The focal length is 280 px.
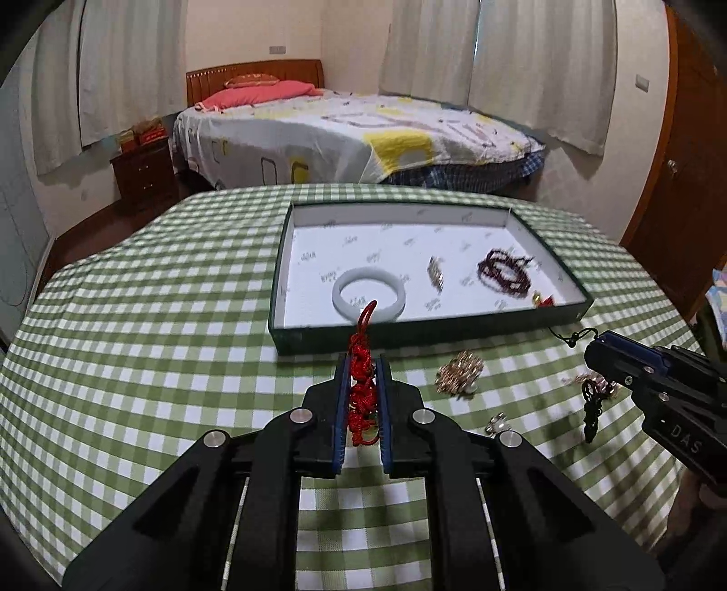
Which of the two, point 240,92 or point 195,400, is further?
point 240,92

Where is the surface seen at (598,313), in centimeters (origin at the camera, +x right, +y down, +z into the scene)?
(30.3, 2.6, 26.8)

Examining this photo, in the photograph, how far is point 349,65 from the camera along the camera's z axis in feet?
6.315

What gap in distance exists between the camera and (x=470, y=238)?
0.361 m

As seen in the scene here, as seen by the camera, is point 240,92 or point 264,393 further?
point 240,92

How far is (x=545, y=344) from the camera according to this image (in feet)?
0.764

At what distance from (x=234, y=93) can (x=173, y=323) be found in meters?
2.038

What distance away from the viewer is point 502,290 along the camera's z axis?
0.286 metres

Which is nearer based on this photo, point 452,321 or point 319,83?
point 452,321

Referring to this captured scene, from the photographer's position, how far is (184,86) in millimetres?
1338

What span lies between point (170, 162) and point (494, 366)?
7.119ft

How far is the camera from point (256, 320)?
240 millimetres

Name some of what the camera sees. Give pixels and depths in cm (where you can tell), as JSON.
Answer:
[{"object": "bed", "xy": [346, 137], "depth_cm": 52.9}, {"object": "red knotted cord charm", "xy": [361, 391]}, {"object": "nightstand", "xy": [143, 173], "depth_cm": 135.1}, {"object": "red-gold charm", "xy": [546, 302]}, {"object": "gold brooch", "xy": [459, 375], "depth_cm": 19.6}, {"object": "pale jade bangle", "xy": [368, 296]}]

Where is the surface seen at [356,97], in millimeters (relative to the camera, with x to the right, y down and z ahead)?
(-49, -1369, 1610)

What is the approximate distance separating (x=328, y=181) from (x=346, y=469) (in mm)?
601

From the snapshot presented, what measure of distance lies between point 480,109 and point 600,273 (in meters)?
1.598

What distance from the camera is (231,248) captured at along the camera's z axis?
32.0cm

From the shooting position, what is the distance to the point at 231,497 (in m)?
0.054
